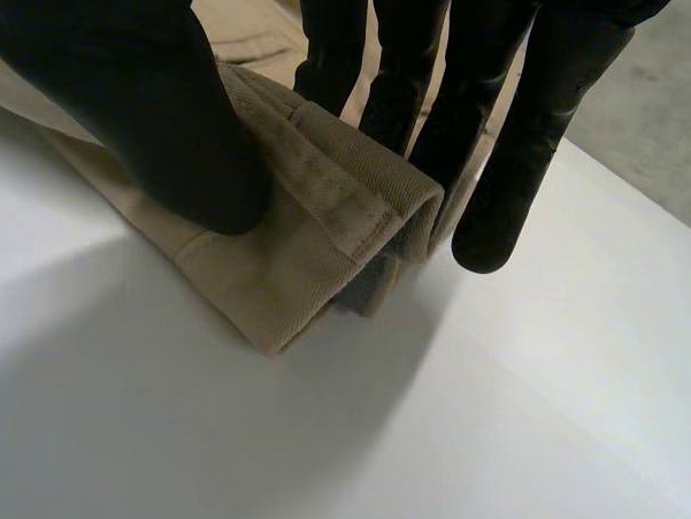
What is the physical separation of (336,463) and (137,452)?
92 mm

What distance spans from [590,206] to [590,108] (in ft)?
0.591

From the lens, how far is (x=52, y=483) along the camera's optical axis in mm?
176

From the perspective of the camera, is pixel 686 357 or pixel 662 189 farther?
pixel 662 189

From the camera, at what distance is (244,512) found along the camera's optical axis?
0.197 meters

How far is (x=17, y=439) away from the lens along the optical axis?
178 millimetres

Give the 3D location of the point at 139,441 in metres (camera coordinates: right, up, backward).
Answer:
(-0.089, -0.079, -0.194)

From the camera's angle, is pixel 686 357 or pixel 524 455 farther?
pixel 686 357

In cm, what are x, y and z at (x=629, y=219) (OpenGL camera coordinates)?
(32.7, 4.6, -51.9)

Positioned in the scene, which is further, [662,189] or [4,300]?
[662,189]

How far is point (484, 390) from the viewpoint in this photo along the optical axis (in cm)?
28.4

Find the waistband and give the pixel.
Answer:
(323, 206)

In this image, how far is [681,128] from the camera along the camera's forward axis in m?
0.557

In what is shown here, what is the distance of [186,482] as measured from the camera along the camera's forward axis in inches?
7.66

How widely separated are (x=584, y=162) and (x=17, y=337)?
1.973ft

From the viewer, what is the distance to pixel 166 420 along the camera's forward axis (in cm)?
20.2

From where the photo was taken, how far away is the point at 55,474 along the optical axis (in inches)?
7.00

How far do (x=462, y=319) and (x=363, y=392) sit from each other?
96 millimetres
